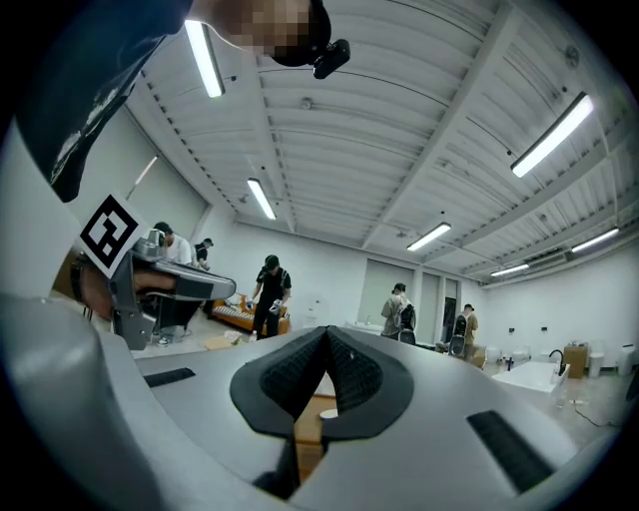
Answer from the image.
Tell me the distance from the viewpoint to point (275, 231). In feet, please. A rough figure will do. Leave out the unit.
13
Relative to the camera, is point (361, 236) farther off than point (256, 166)?
yes
Seen from the camera, which is farther off, point (240, 174) or point (440, 248)?
point (440, 248)
Can you see whether point (223, 196) or point (283, 177) is farther from the camera?
point (223, 196)
What's the 3D distance point (256, 166) to point (440, 248)? In feet, please. A rough figure will do. Leave out the unit.
14
How far do you reckon point (283, 177) is from point (361, 236)? In feet, please. A rough figure will do. Leave out the unit.
7
Judging from the image, how far is point (240, 174) from point (223, 196)? In feet, please. A rough figure will do. Leave out the unit.
4
